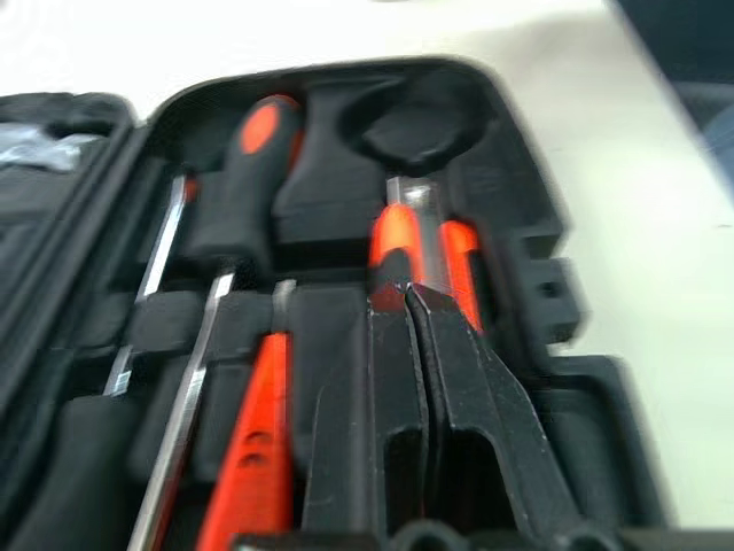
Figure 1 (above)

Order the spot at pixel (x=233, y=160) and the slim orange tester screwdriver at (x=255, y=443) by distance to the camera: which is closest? The slim orange tester screwdriver at (x=255, y=443)
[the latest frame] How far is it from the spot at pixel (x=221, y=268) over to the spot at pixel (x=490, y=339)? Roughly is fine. 3in
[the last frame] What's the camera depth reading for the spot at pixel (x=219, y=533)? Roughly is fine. 3in
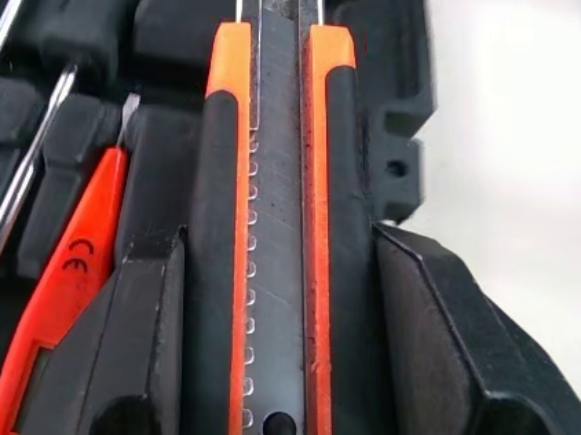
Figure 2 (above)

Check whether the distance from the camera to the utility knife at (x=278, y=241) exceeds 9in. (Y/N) N
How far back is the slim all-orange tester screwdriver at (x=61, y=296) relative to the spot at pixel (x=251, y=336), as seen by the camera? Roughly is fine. 1in
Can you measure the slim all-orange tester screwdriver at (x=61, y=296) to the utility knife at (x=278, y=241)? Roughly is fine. 2in
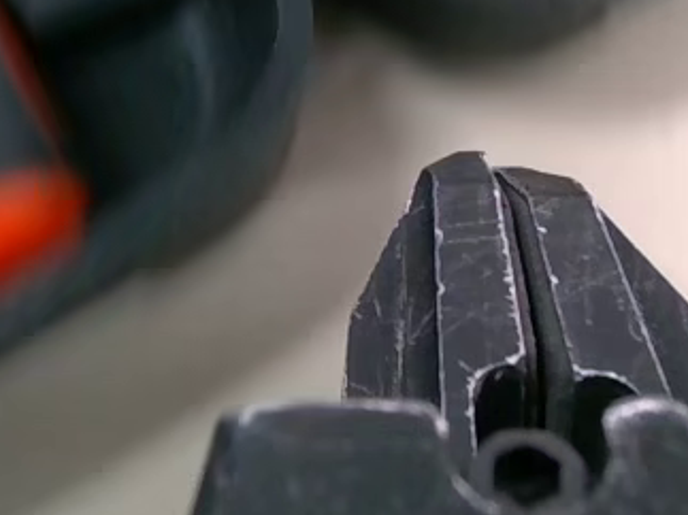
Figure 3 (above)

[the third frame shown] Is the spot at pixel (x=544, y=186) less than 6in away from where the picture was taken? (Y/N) Y
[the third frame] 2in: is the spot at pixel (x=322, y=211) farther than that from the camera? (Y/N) Y
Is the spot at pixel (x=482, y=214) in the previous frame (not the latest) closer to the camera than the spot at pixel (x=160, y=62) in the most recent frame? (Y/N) N
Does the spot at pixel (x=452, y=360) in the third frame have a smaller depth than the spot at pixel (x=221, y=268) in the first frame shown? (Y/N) Y
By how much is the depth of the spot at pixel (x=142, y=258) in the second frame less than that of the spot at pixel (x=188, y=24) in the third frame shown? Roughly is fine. 2in
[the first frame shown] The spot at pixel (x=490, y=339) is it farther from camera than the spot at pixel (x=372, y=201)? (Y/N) N
